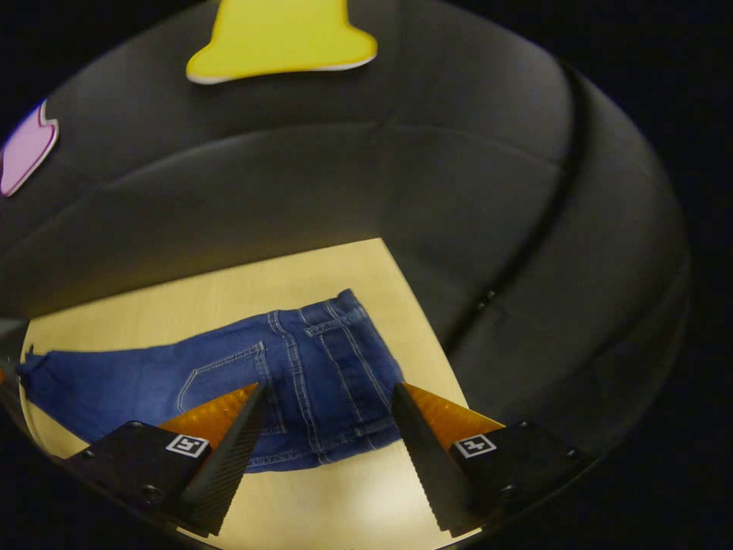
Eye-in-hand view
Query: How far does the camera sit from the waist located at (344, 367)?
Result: 0.20 m.
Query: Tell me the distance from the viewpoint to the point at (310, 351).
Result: 0.21 m.
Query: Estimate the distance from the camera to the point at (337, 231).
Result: 0.36 m.
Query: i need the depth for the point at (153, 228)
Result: 0.21 m.
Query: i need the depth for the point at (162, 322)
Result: 0.29 m.
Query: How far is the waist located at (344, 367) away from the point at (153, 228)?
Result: 0.29 m.
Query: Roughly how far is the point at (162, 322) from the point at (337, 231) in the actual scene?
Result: 0.34 m.
